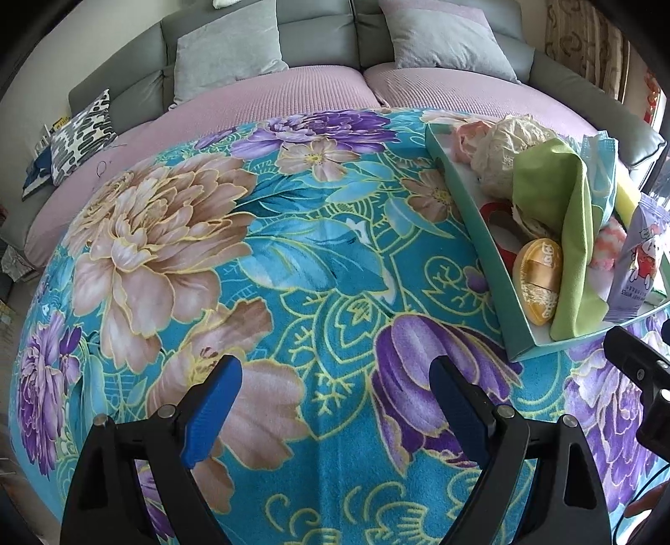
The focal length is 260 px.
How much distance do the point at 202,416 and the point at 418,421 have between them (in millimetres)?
100

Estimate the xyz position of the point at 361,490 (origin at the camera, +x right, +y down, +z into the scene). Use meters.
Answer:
(0.013, 0.099, 0.097)

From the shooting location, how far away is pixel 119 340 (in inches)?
6.07

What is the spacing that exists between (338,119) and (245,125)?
148mm

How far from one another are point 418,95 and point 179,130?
1.564 ft

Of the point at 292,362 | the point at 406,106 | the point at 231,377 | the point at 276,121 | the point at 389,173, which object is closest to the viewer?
the point at 231,377

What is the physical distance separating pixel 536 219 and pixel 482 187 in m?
0.047

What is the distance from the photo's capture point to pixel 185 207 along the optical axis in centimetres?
21.9

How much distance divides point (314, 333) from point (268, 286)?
0.045 meters

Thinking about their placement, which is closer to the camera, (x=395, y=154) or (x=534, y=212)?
(x=534, y=212)

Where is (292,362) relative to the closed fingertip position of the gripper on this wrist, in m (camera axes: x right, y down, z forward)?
(-0.022, 0.005, 0.006)

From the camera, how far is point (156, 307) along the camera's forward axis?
16.6 centimetres

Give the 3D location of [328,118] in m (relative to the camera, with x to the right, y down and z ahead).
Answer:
(-0.006, -0.225, 0.287)

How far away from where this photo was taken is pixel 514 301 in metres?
0.110

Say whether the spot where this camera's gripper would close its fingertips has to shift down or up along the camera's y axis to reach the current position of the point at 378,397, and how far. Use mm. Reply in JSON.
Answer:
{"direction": "down", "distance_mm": 21}

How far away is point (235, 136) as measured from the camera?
0.964ft

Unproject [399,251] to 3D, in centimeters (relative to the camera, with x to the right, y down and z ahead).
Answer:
(4.3, -2.5, 16.5)

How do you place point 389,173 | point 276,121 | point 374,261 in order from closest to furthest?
point 374,261 → point 389,173 → point 276,121

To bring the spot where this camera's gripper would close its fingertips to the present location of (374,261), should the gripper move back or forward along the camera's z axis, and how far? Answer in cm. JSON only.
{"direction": "forward", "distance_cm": 3.3}

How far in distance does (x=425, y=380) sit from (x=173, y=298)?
0.180 metres

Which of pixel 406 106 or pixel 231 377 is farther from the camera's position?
pixel 406 106

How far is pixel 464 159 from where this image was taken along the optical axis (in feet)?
0.649

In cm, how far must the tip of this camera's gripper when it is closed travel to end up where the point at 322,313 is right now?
2.9

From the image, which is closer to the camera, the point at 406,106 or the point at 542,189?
the point at 542,189

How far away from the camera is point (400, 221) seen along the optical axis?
7.03 inches

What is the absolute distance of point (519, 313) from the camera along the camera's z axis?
0.106m

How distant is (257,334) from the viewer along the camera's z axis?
0.147 metres
